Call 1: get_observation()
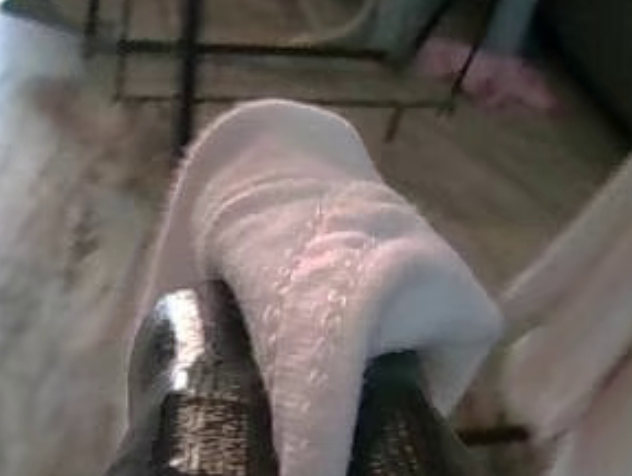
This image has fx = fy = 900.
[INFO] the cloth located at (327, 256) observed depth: 73 mm.
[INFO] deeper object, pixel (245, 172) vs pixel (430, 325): Pixel (245, 172).
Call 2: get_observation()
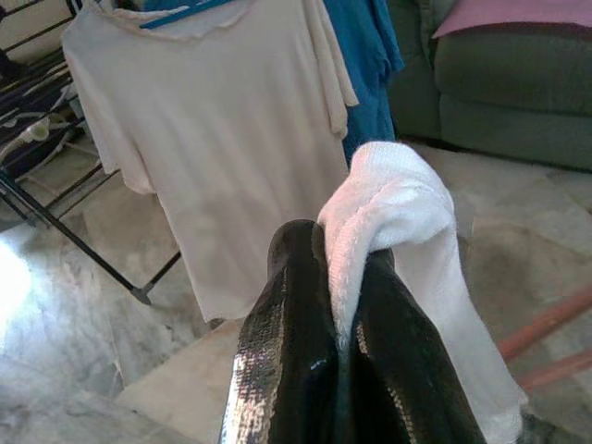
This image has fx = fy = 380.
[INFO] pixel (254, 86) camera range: 644 mm.
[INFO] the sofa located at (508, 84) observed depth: 892 mm.
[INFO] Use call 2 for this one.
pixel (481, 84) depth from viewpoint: 926 mm.
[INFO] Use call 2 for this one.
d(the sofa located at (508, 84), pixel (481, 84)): 61 mm.
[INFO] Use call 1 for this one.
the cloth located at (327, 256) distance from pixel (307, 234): 5 mm.
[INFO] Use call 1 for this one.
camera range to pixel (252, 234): 82 mm.
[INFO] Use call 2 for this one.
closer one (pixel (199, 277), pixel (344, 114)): Pixel (344, 114).
